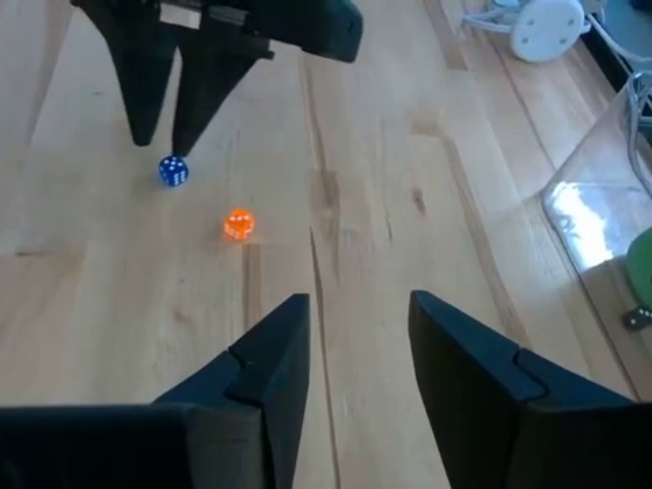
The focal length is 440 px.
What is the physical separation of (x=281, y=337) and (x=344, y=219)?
224mm

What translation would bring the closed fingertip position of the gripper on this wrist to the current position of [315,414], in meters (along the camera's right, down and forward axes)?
(-0.016, 0.070, 0.120)

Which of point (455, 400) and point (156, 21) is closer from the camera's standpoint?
point (455, 400)

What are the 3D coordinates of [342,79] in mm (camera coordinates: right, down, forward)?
(14, -142, 381)

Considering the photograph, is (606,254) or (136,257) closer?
(136,257)

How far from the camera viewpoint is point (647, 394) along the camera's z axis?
28.6 centimetres

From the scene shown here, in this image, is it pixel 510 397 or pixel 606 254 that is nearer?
pixel 510 397

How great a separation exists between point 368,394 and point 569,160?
0.773 ft

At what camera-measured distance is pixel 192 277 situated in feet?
0.829

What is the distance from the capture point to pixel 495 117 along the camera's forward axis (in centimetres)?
40.5

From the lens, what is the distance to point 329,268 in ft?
0.911

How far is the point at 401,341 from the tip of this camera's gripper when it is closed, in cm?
16.3

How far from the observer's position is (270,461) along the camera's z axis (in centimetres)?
6.5

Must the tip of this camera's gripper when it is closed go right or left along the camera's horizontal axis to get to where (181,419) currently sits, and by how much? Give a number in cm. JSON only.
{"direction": "left", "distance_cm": 2.2}

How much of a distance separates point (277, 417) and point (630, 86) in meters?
0.319

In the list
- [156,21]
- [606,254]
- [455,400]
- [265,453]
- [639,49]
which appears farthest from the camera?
[639,49]

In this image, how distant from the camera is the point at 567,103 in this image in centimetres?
44.7

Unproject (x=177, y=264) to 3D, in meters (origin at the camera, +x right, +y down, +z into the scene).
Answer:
(-0.086, 0.011, 0.255)

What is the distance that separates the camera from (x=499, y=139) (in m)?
0.389

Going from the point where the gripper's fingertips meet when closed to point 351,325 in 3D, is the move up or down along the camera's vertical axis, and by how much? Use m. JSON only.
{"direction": "down", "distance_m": 0.029}

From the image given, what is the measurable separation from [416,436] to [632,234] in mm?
222

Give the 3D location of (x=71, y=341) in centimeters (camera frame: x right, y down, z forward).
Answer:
(-12.7, 4.8, 21.9)

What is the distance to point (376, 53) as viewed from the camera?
0.413 meters

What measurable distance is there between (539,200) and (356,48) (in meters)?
0.219

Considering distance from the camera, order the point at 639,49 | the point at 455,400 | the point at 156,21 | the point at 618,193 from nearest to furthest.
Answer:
1. the point at 455,400
2. the point at 156,21
3. the point at 618,193
4. the point at 639,49

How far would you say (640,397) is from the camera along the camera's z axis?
28.3cm

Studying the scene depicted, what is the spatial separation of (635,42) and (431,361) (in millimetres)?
581
